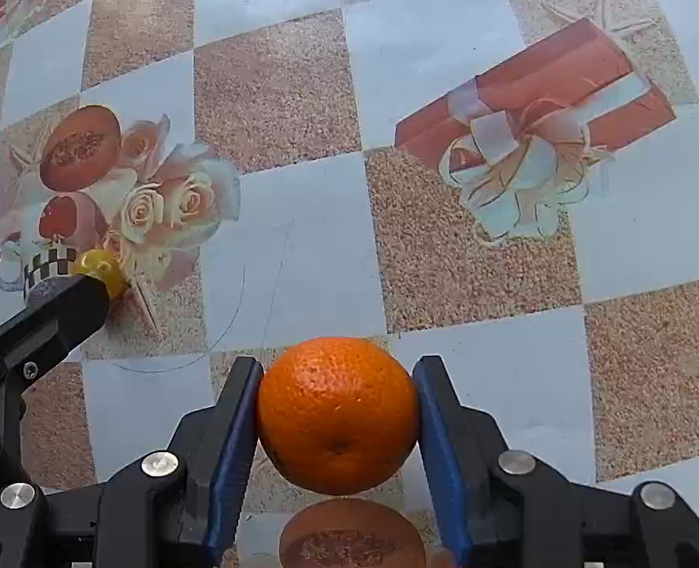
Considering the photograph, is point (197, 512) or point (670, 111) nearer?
point (197, 512)

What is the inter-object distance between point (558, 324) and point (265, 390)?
100 mm

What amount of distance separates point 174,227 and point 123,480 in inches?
5.07

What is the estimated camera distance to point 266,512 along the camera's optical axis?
0.548 feet

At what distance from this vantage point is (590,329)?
148 mm

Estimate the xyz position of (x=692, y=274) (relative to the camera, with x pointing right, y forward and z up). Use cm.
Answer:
(12.0, 14.1, 0.1)

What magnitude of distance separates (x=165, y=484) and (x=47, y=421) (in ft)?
0.555

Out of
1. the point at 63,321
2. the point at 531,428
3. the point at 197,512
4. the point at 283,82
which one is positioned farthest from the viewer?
the point at 283,82

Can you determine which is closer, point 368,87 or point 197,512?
point 197,512

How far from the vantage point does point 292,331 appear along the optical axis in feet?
0.556

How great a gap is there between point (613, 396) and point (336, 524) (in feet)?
0.348

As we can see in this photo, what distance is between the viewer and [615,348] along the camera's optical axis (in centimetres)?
14.6

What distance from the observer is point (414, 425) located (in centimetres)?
10.2

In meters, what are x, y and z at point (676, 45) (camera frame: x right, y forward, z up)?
(0.131, 0.143, 0.091)

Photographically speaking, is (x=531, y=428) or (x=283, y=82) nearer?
(x=531, y=428)

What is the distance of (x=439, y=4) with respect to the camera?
6.50 inches

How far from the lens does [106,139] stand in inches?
7.60

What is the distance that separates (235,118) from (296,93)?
26mm

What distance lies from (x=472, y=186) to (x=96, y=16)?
20.9 centimetres

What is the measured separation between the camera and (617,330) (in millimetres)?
146

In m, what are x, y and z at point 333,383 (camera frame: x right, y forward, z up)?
(-0.003, 0.097, -0.020)

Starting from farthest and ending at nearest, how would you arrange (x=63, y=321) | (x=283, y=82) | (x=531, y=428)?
1. (x=283, y=82)
2. (x=531, y=428)
3. (x=63, y=321)

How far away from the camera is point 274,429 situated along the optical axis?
9.7cm
